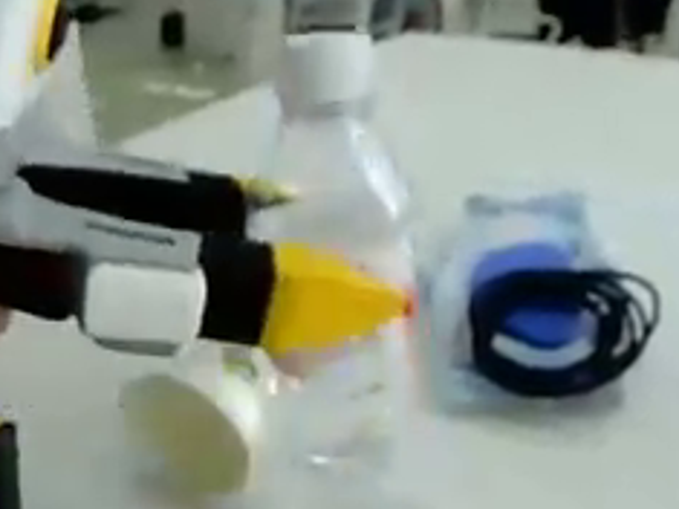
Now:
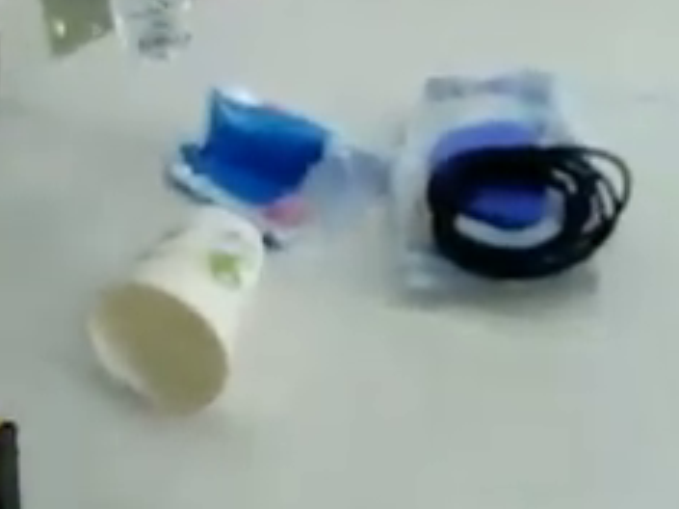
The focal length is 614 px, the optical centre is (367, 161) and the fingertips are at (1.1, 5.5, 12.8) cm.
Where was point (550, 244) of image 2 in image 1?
[582, 364]
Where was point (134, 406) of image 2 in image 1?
[165, 495]
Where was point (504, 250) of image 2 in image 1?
[538, 370]
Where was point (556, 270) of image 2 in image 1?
[587, 389]
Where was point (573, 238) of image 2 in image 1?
[604, 360]
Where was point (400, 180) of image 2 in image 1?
[441, 297]
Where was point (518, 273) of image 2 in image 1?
[552, 391]
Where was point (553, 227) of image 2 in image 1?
[585, 347]
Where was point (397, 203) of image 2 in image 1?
[438, 319]
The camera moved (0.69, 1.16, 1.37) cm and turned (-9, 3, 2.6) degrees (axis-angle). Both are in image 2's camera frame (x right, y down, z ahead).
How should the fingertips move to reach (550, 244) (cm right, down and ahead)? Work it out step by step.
Same point in image 1: (582, 364)
Lens distortion: too large to triangulate
Depth ≈ 30.0 cm
Right of the camera ≈ 9.3 cm
Down from the camera ≈ 4.2 cm
From the fingertips = (right, down, depth) - fingertips = (9.3, 4.2, 30.0) - (1.1, 5.5, 12.8) = (8.2, -1.3, 17.2) cm
Between the fingers? no
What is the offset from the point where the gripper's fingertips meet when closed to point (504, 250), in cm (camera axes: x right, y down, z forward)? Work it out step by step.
Same point in image 1: (538, 370)
Lens distortion: too large to triangulate
Depth ≈ 29.7 cm
Right of the camera ≈ 6.8 cm
Down from the camera ≈ 4.4 cm
From the fingertips = (right, down, depth) - fingertips = (6.8, 4.4, 29.7) - (1.1, 5.5, 12.8) = (5.7, -1.1, 16.9) cm
Between the fingers? no
